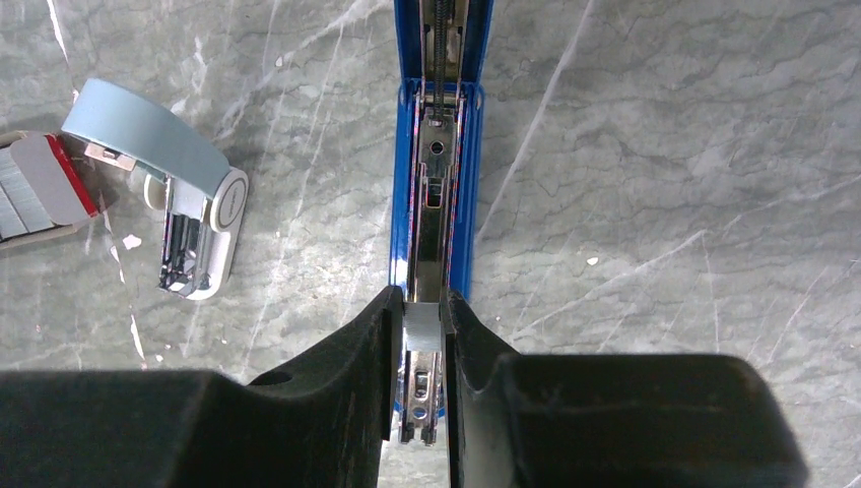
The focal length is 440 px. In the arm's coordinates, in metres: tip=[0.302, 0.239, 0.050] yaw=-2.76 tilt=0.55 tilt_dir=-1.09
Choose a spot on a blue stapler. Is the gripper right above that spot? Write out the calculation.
Blue stapler: pixel (444, 25)
Going straight down, the gripper lands at: (425, 281)
Gap right in the image ≈ 0.008 m
Gap up in the image ≈ 0.083 m
Image right, in the arm's axes = (cos(yaw), sin(yaw)) = (cos(-2.76), sin(-2.76)) = (-0.928, -0.372)
Image up, in the arm's axes = (-sin(yaw), cos(yaw)) = (0.372, -0.928)
Move = gap right * image right + gap up * image up = 0.008 * (-0.928, -0.372) + 0.083 * (0.372, -0.928) = (0.023, -0.080) m
New position = tip + move = (0.302, 0.239) + (0.023, -0.080) = (0.325, 0.159) m
Length of the move = sqrt(0.023^2 + (-0.080)^2) = 0.083 m
Lined up (within 0.02 m)? 0.083 >= 0.02, so no
